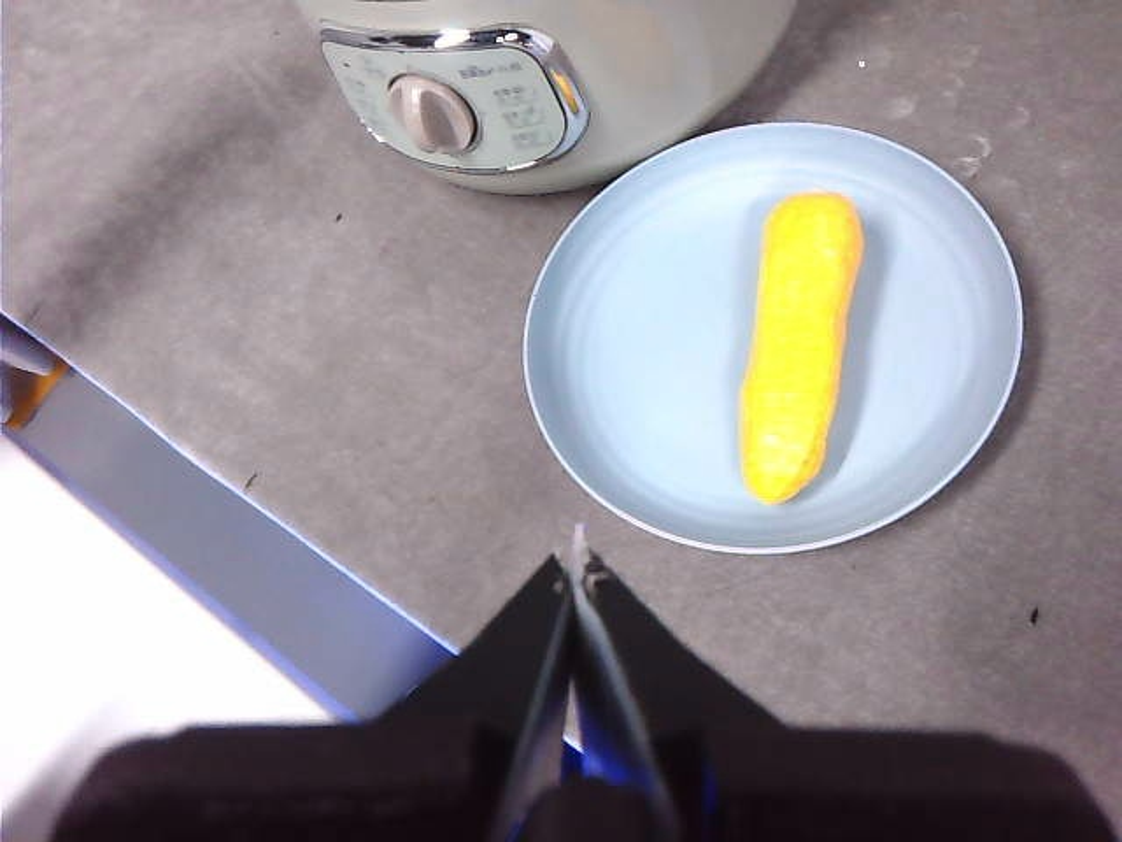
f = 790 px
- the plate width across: 19.8 cm.
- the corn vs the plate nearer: The corn.
